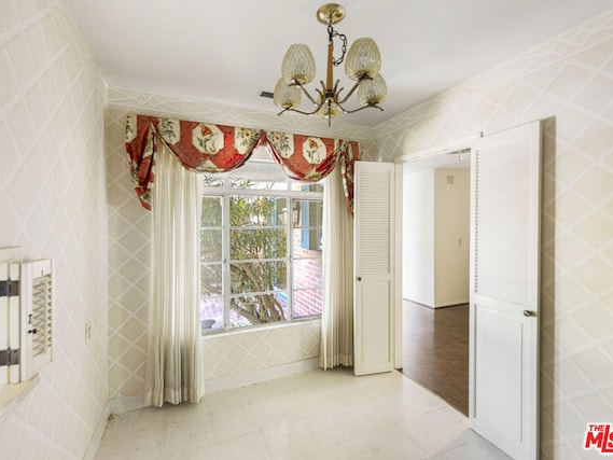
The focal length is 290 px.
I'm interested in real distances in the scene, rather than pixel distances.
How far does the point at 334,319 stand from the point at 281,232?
1.05 metres

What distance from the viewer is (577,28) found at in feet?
5.59

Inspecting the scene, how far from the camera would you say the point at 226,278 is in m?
2.73

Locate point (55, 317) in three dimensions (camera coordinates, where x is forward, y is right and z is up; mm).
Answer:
(1309, -1192, -413)

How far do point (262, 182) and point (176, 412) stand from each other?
212 cm

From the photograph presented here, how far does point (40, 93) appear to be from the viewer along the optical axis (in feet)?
3.79

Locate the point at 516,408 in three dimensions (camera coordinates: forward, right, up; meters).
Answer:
(1.91, 1.32, -1.13)

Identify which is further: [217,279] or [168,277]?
[217,279]

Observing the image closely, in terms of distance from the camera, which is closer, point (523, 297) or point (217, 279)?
point (523, 297)

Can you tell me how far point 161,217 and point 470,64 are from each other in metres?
2.54

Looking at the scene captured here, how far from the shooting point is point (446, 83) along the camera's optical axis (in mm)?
2339

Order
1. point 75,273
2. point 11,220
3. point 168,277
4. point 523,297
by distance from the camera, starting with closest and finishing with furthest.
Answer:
point 11,220 → point 75,273 → point 523,297 → point 168,277

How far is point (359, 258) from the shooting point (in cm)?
287

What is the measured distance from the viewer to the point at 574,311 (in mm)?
1725

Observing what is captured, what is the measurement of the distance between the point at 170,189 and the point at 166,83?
32.1 inches

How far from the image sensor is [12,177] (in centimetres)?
97

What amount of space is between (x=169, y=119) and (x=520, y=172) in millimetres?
2589

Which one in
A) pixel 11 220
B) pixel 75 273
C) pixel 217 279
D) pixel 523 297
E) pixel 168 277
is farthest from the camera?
pixel 217 279

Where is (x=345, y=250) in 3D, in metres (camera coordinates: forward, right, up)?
(3.08, 0.40, -0.21)

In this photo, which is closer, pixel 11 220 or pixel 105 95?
pixel 11 220

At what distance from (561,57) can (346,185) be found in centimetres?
170

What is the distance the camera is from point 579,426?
66.8 inches

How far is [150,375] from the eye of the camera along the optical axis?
2.28 meters
